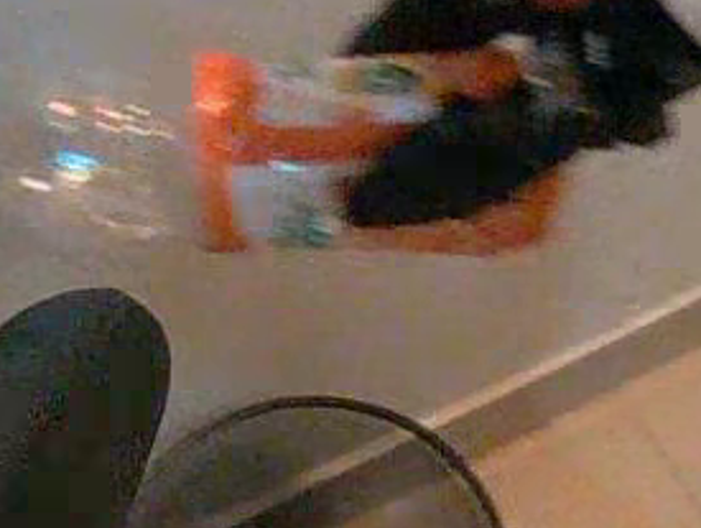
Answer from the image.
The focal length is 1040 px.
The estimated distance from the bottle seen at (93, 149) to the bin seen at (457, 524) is 64.7 cm.
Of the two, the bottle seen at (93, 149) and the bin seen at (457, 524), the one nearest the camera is the bottle.
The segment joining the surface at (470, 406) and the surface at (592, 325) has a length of 12.6 cm.
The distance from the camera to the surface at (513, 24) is 21.9 cm.
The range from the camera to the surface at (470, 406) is 88.1 cm.
